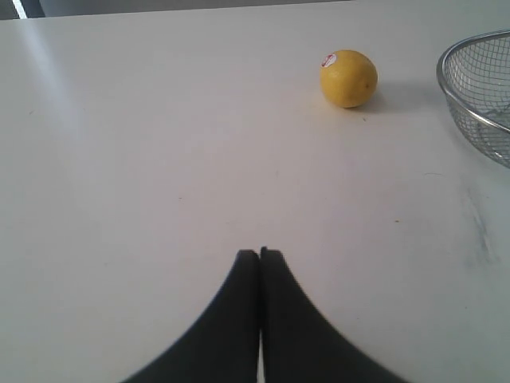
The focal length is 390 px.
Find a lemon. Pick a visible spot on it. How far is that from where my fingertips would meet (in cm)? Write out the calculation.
Where the fingertips would meet: pixel (259, 278), depth ~ 12.0 cm
Lemon: pixel (348, 78), depth ~ 38.2 cm
Ahead = object depth - fingertip depth = 38.2 - 12.0 = 26.2 cm
Right of the fingertips ~ 9.0 cm
Down from the fingertips ~ -12.4 cm
Distance = sqrt(ahead**2 + right**2 + down**2) = sqrt(26.2**2 + 9.0**2 + (-12.4)**2) = 30.4 cm
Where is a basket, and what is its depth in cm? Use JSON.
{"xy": [470, 88], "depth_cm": 39.9}
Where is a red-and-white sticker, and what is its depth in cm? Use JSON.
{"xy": [328, 60], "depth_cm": 39.9}
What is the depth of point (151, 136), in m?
0.387
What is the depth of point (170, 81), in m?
0.470
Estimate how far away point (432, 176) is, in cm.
33.3
